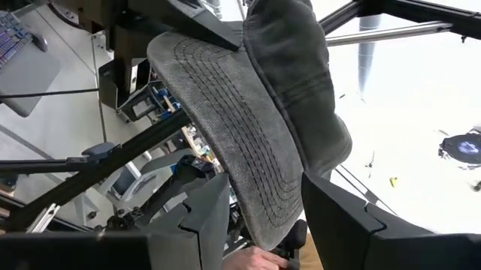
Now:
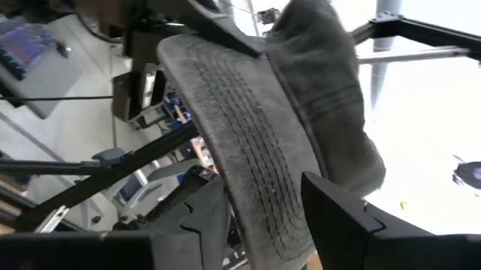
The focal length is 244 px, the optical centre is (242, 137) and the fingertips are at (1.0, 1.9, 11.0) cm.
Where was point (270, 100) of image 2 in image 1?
[251, 93]
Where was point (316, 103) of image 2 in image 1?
[291, 92]
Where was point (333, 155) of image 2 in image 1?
[307, 135]
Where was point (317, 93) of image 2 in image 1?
[291, 83]
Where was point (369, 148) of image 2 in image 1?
[337, 126]
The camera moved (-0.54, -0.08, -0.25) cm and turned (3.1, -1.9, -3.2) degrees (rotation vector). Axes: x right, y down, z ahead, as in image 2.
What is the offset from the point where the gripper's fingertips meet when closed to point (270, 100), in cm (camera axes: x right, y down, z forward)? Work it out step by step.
Match in image 1: (251, 93)
Lens distortion: small
Corrected for the turn = (251, 93) rotated by (-3.1, 1.9, 3.2) degrees = (261, 107)
Shift in x = 261 - 270 = -9 px, too small to triangulate
Depth by eye ≈ 13.5 cm
Right of the camera = (x - centre x) * depth / focal length = (270 - 242) * 13.5 / 244 = 1.5 cm
Down from the camera = (y - centre y) * depth / focal length = (100 - 137) * 13.5 / 244 = -2.0 cm
Offset = (right, down, depth) - fingertips = (1.5, -2.0, 13.5) - (1.0, 1.9, 11.0) = (0.5, -3.9, 2.5) cm
Between the fingers? no
